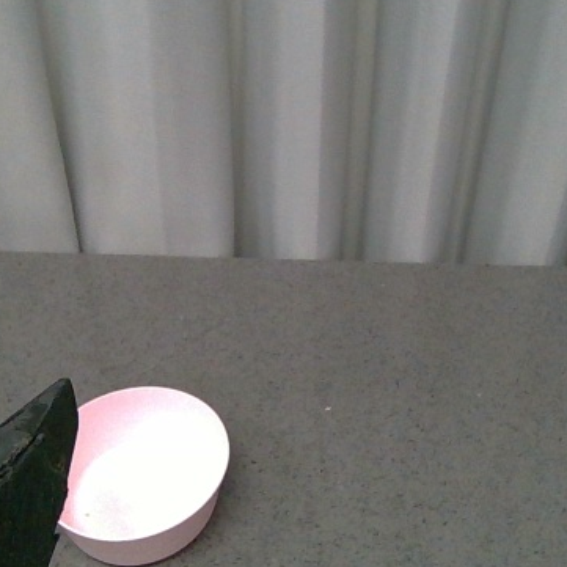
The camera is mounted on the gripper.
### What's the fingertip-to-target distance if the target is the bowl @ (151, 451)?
39.6 cm

